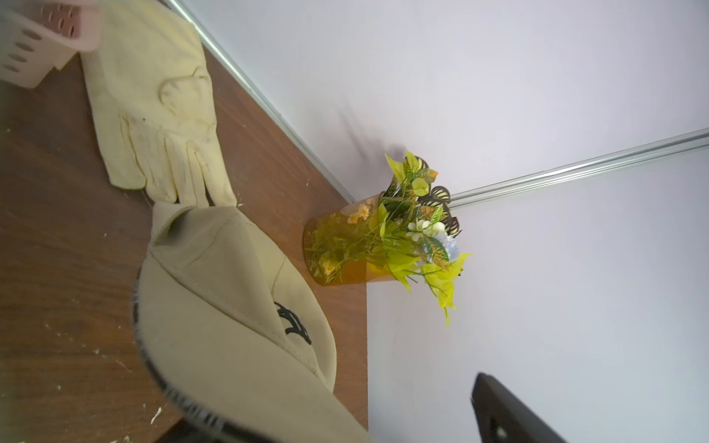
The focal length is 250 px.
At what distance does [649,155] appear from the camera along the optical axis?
1.696ft

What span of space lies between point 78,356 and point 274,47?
1.395ft

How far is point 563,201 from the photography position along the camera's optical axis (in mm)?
586

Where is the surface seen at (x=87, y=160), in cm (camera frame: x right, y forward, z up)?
(-24.5, 22.8, 7.0)

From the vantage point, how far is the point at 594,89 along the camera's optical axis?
422 mm

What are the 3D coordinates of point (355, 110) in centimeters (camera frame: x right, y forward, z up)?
(0.2, 47.6, 23.2)

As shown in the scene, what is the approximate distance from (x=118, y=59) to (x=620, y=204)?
33.92 inches

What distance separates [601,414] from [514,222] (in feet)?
1.250

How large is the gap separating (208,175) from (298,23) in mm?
245

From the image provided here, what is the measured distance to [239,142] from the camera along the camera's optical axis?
0.392m

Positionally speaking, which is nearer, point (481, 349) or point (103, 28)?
point (103, 28)

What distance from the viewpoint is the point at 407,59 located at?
396mm

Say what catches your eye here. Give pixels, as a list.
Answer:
- baseball cap (230, 299)

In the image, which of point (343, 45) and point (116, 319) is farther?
point (343, 45)

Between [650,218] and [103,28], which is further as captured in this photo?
[650,218]

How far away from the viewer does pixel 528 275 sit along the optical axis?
57.2 cm

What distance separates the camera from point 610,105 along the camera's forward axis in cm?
44.4

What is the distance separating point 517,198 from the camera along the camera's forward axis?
2.097 ft
